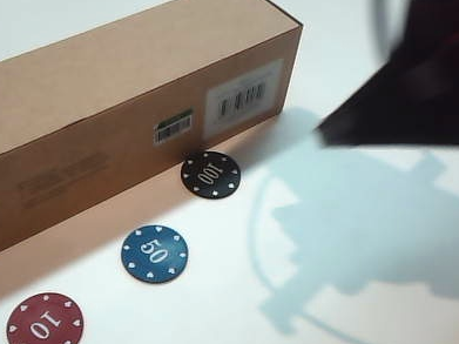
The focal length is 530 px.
> Is the black chip at [211, 175] under 20mm across?
no
> is the blue chip at [154, 251] less than 20mm across
no
> Looking at the picture, is the black chip at [211, 175] down or up from the blue chip at [154, 251]? Just say which.
up
> To be centred horizontally in the shot, must the blue chip at [154, 251] move to the right or to the left?
right
